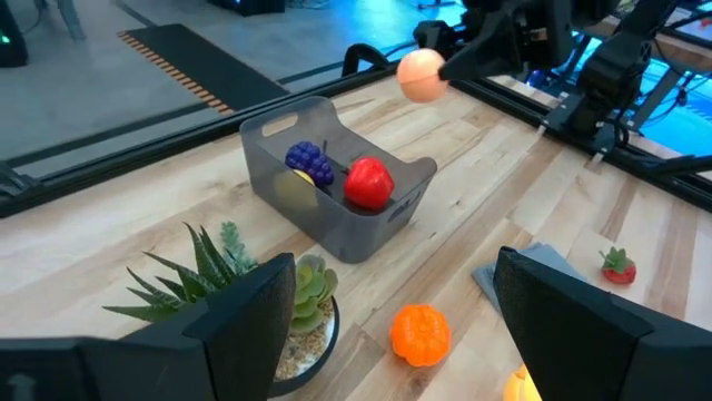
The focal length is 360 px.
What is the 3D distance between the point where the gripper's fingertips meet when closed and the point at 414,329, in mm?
214

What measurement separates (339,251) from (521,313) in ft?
0.973

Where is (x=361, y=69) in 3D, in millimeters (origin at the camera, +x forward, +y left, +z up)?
(765, -3, 285)

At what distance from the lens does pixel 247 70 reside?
2.605 m

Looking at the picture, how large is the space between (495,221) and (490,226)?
1.6 cm

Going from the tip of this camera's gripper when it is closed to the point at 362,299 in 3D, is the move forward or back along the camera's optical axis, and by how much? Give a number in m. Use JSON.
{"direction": "forward", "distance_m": 0.248}

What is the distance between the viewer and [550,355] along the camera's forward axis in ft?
0.259

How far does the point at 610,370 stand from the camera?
0.062 m

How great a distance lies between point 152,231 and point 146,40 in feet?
9.835

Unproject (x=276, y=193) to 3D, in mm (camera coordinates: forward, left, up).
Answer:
(403, 93, 12)

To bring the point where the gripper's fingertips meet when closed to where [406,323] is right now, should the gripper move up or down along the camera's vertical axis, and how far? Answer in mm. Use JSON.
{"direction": "down", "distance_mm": 82}

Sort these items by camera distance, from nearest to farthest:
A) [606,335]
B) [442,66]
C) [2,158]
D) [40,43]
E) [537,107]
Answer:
1. [606,335]
2. [442,66]
3. [537,107]
4. [2,158]
5. [40,43]

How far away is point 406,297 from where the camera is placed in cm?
36.7

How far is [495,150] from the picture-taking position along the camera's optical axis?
0.606 metres

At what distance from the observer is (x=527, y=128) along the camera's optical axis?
68.2 centimetres

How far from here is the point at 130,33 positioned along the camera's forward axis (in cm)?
273.8

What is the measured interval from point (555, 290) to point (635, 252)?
0.517 m

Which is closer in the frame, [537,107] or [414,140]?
[414,140]

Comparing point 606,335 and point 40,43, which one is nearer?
point 606,335

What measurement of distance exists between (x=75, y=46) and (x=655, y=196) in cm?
331.6

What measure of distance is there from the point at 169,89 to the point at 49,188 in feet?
7.228

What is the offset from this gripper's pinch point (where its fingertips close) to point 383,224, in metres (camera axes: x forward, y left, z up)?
(0.251, -0.013, -0.001)

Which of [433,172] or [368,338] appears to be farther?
[433,172]

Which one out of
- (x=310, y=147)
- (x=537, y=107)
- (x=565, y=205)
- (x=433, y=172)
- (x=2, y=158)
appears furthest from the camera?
(x=2, y=158)

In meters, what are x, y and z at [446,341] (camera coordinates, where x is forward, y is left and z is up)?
(0.304, -0.074, -0.116)

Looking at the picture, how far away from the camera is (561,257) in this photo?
1.386 feet

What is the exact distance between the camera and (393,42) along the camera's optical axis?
3511 mm
